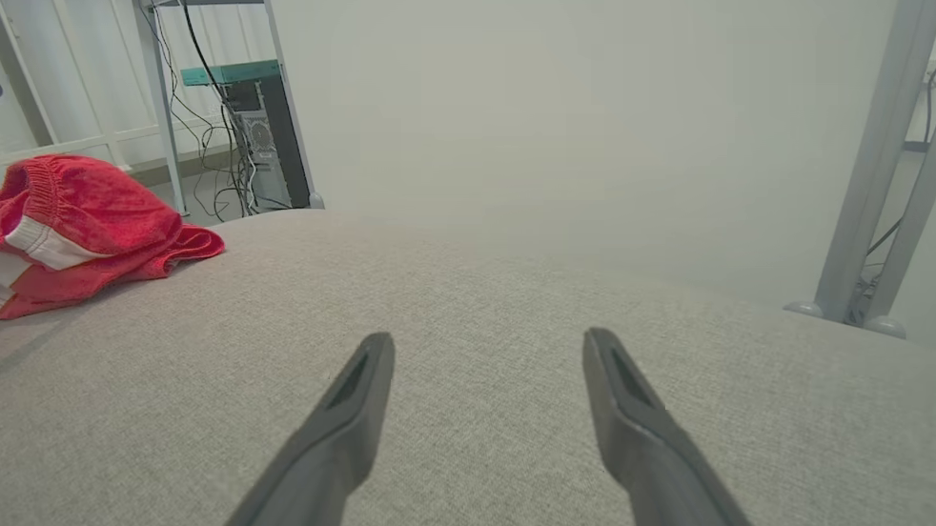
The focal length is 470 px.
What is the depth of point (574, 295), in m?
0.29
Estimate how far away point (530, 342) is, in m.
0.24
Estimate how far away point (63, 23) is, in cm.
166.6
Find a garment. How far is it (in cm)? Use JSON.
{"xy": [53, 227], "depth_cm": 30.0}
